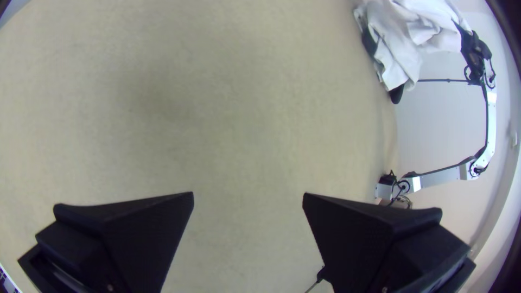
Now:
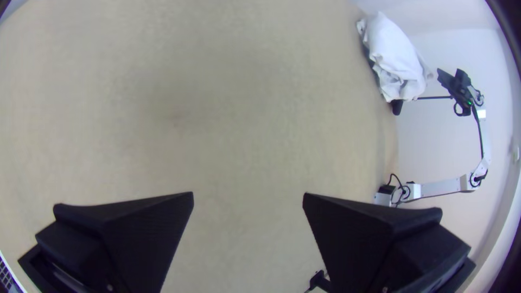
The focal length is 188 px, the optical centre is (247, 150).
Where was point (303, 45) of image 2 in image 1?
[301, 42]
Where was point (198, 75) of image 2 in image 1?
[189, 94]
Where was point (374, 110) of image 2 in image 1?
[373, 101]
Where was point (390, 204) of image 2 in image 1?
[391, 198]
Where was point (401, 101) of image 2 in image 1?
[401, 88]
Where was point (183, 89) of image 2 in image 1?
[174, 112]
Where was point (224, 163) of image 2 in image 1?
[225, 184]
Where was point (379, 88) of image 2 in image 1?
[379, 76]
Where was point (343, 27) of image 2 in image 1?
[340, 16]
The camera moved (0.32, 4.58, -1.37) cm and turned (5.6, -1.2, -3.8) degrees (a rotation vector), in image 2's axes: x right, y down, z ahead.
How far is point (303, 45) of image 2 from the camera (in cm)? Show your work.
In image 1: (301, 42)
Lens distortion: too large to triangulate
Estimated depth ≈ 30.3 cm
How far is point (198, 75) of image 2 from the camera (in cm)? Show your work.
In image 1: (189, 94)
Lens distortion: too large to triangulate
Estimated depth ≈ 21.5 cm
